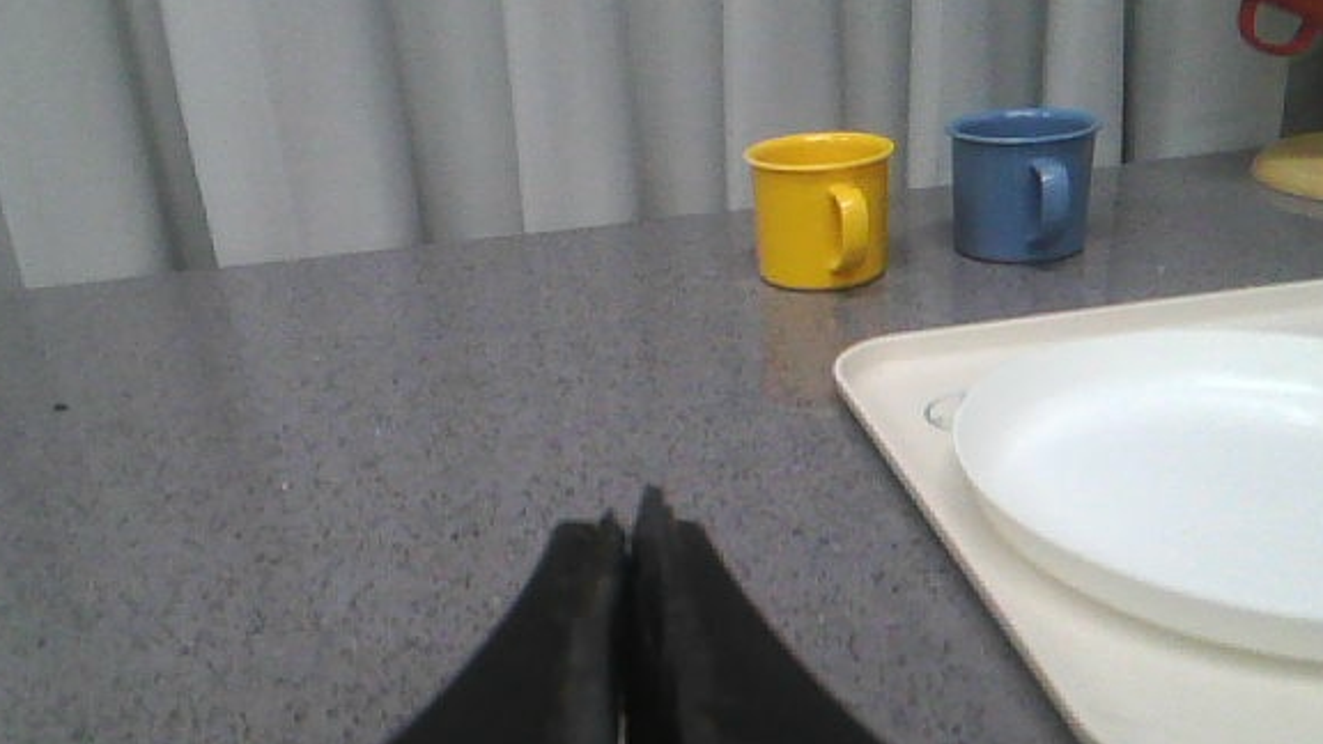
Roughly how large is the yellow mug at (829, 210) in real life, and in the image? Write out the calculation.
Actual span ≈ 6.7 cm
Edges: (756, 210), (887, 210)
Span in pixels = 887 - 756 = 131 px
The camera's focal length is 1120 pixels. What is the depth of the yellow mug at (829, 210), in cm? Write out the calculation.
Depth = focal length * actual span / span in pixels = 1120 * 6.7 / 131 = 57.3 cm
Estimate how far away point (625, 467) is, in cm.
42.4
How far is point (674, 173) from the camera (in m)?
0.756
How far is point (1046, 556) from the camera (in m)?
0.322
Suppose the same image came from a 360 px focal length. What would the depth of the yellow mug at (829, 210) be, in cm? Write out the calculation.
Depth = focal length * actual span / span in pixels = 360 * 6.7 / 131 = 18.4 cm
